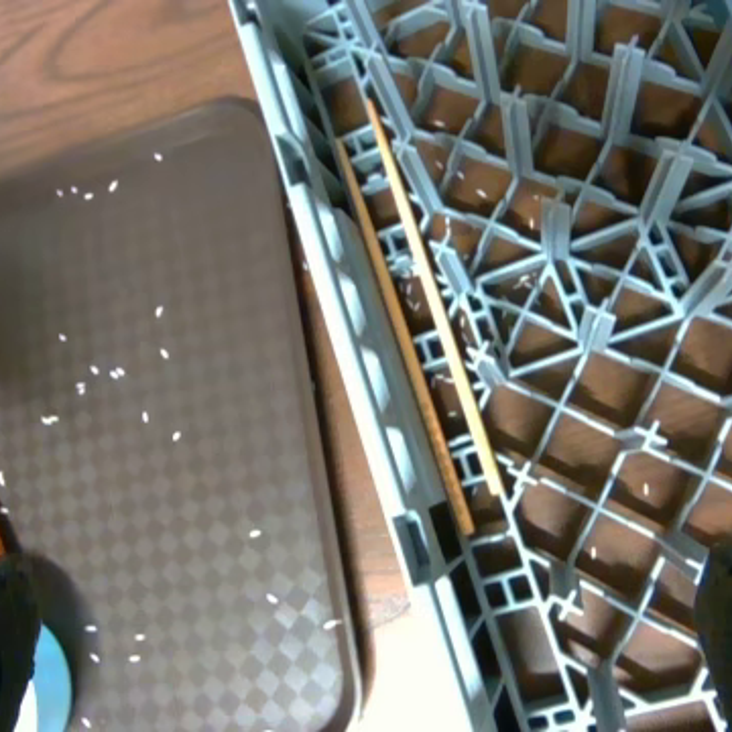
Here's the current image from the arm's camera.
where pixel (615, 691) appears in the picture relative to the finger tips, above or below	below
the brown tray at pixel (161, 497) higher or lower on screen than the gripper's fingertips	higher
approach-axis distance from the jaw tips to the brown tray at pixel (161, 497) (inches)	10.7
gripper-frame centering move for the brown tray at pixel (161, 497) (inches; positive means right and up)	-5.0, -7.0
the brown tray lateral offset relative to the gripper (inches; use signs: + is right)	-5.0
